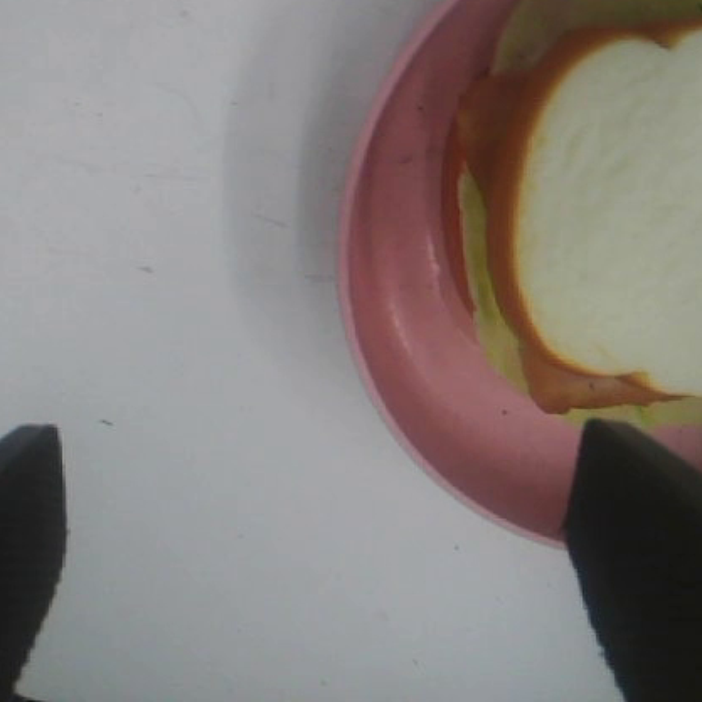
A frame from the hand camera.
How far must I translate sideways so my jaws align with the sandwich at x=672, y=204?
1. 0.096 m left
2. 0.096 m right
2. 0.096 m right

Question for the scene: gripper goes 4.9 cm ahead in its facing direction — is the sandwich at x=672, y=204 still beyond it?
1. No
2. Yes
2. Yes

